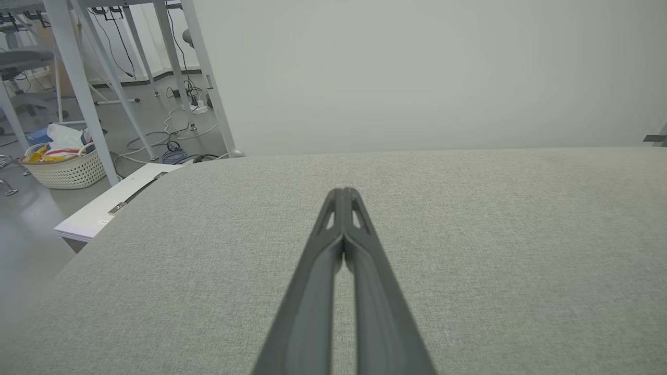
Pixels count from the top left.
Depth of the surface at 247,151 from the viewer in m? 0.756 metres
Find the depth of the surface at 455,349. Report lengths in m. 0.194 metres
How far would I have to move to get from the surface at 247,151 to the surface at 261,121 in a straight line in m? 0.114 metres
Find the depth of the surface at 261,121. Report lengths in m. 0.693 metres
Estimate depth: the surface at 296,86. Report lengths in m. 0.625 metres
